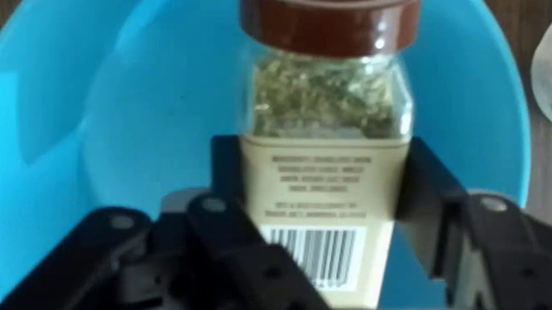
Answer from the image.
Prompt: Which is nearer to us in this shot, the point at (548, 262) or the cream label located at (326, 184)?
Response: I'd say the point at (548, 262).

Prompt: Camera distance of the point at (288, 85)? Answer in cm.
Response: Around 14.3 centimeters.

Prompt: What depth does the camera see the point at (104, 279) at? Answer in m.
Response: Its depth is about 0.102 meters.

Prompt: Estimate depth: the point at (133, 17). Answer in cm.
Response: 22.7 centimeters.

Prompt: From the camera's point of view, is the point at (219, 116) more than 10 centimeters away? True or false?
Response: True.

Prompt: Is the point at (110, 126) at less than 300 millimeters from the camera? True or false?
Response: True.

